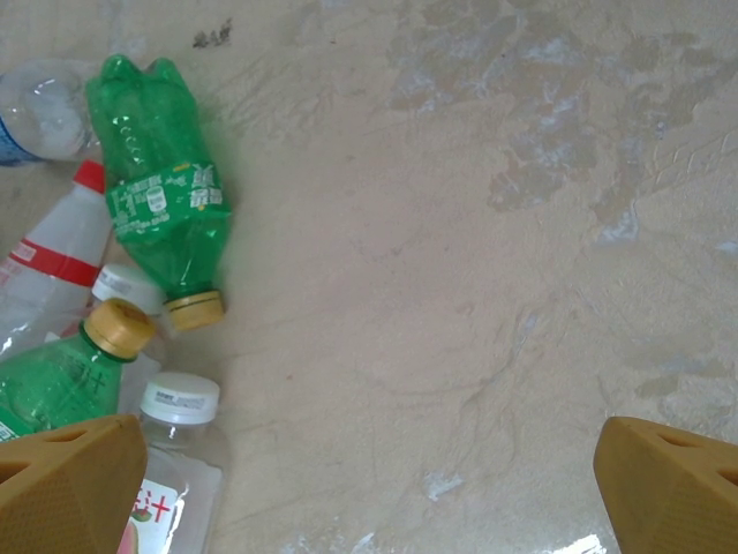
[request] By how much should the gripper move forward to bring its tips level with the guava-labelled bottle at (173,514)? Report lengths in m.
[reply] Around 0.082 m forward.
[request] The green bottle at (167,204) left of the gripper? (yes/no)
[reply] yes
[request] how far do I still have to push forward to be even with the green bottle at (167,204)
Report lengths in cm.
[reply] 17.6 cm from the fingertips.
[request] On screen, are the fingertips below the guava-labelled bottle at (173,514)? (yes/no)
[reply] No.
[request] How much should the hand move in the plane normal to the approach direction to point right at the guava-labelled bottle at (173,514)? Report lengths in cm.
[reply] It's 10.1 cm to the left and 14.3 cm down.
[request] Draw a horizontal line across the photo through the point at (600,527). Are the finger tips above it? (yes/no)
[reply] Yes.
